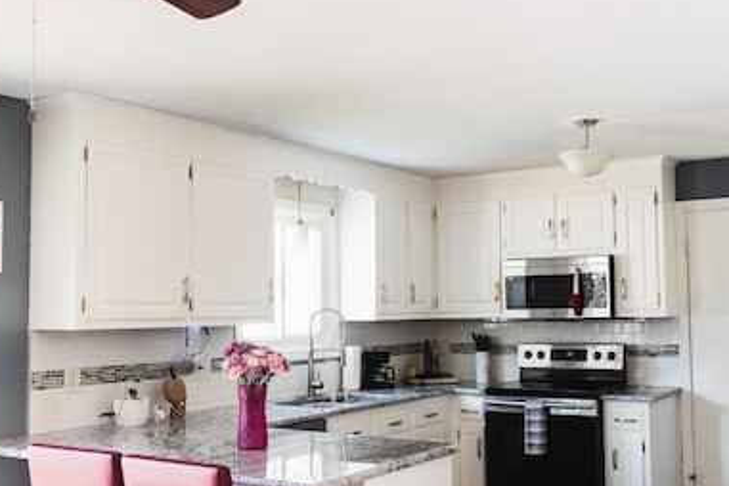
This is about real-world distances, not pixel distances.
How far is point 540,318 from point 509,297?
0.82ft

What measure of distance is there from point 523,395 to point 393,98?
226cm

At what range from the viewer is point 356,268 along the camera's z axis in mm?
5471

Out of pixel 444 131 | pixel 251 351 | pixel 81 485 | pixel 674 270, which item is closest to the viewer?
pixel 81 485

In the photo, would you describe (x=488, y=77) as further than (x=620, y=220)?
No

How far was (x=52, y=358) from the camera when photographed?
3812 mm

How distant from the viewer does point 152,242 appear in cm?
391

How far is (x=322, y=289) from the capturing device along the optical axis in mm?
5511

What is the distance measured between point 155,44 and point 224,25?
0.33 m

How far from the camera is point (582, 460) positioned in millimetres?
4947

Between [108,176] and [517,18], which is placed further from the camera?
[108,176]

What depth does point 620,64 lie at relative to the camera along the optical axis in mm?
3234

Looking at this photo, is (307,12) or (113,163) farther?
(113,163)

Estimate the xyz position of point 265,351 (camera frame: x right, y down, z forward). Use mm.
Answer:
(-369, 405, 3183)

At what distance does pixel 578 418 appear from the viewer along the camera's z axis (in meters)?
4.94

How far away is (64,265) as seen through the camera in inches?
144

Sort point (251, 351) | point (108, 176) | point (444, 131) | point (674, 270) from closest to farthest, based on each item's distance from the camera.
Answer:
1. point (251, 351)
2. point (108, 176)
3. point (444, 131)
4. point (674, 270)

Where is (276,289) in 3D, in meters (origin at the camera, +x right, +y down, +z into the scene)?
(-0.53, 0.29, 5.16)

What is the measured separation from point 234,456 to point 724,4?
2.24 m

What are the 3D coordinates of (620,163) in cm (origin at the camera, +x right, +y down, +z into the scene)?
(163, -51, 529)

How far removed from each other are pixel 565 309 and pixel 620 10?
3009 millimetres

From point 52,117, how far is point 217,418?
1.56 m

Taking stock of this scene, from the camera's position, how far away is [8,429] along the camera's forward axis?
367 cm
